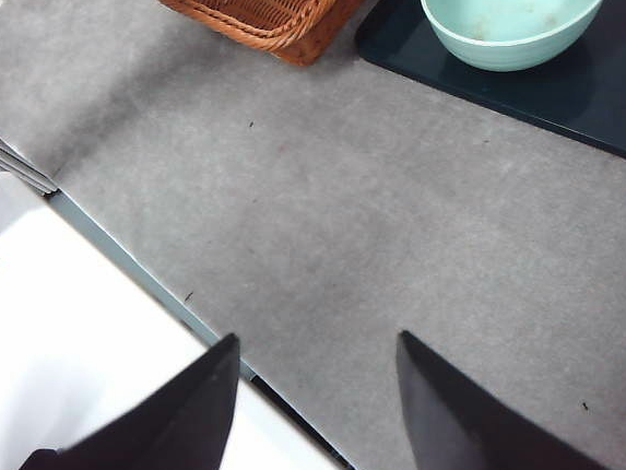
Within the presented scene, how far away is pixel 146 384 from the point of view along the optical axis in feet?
1.197

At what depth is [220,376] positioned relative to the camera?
103 millimetres

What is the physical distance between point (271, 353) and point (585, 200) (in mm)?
227

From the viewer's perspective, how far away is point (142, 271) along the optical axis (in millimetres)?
415

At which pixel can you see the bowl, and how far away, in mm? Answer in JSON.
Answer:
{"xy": [515, 14], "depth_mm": 375}

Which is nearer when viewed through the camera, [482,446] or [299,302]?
[482,446]

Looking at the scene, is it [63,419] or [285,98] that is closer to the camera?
[63,419]

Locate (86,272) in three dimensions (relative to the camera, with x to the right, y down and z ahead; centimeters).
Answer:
(-19.5, 3.3, 42.9)

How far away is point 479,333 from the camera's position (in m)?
0.301

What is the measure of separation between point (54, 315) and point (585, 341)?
0.400 metres

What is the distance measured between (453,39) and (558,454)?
30.7 centimetres

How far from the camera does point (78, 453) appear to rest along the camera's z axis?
0.241 ft

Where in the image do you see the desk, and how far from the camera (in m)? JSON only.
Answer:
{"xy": [340, 210], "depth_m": 0.367}

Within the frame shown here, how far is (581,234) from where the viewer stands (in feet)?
0.995

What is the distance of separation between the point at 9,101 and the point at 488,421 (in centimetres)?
65.3

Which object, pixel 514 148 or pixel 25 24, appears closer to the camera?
pixel 514 148

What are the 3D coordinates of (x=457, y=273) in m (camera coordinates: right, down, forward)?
(0.094, 0.025, 0.320)

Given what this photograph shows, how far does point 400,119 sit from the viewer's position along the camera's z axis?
38.1cm

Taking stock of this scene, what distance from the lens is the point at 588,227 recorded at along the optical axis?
0.303 m
